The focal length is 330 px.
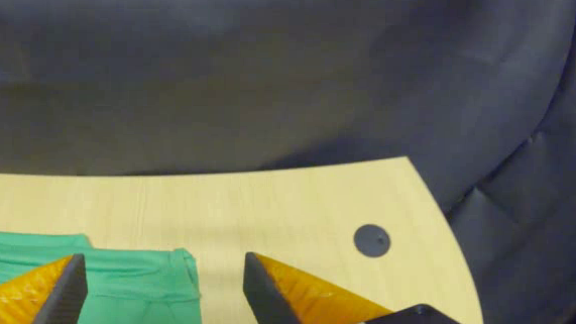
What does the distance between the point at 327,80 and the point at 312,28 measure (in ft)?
0.256

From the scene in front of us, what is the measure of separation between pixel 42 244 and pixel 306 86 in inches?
14.51

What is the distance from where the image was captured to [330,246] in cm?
39.3

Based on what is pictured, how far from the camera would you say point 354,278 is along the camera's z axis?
14.44 inches

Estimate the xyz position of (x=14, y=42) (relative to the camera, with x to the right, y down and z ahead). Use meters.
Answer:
(-0.250, -0.128, 0.203)

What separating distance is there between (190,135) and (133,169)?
4.03 inches

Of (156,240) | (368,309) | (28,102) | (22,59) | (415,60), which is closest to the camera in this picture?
(368,309)

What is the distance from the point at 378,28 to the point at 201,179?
1.017 feet

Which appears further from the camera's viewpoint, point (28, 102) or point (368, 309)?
point (28, 102)

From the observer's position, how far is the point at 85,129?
12.46 inches

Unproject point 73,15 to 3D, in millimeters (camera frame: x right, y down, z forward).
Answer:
(-181, -149, 211)

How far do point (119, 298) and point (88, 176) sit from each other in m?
0.210

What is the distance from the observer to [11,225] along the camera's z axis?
11.11 inches

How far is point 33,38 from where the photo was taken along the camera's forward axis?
0.210 metres

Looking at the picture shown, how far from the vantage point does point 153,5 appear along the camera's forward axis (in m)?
0.234

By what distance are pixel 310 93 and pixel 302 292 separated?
11.68 inches

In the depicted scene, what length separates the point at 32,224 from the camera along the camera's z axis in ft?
0.972

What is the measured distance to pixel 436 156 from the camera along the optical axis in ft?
1.885

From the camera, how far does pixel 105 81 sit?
0.274 m

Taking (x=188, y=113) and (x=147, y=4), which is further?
(x=188, y=113)

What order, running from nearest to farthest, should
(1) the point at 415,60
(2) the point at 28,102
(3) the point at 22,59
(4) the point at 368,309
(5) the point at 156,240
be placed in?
(4) the point at 368,309 < (3) the point at 22,59 < (2) the point at 28,102 < (5) the point at 156,240 < (1) the point at 415,60

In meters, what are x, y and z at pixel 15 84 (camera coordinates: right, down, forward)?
(-0.274, -0.088, 0.235)
